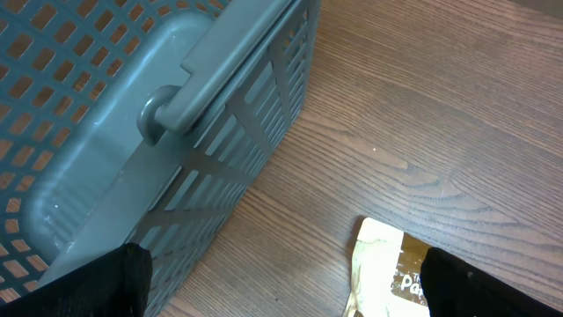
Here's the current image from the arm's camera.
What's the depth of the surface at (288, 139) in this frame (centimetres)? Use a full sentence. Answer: The z-distance from the camera to the surface at (288, 139) is 37.1 cm.
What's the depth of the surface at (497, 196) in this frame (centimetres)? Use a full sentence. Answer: The z-distance from the camera to the surface at (497, 196) is 32.6 cm.
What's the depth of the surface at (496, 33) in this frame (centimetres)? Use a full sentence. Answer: The z-distance from the camera to the surface at (496, 33) is 36.4 cm.
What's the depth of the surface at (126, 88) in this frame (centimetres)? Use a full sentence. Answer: The z-distance from the camera to the surface at (126, 88) is 39.1 cm.
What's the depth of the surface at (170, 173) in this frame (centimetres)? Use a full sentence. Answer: The z-distance from the camera to the surface at (170, 173) is 9.6 cm.
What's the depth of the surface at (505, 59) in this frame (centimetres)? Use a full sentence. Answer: The z-distance from the camera to the surface at (505, 59) is 35.6 cm.
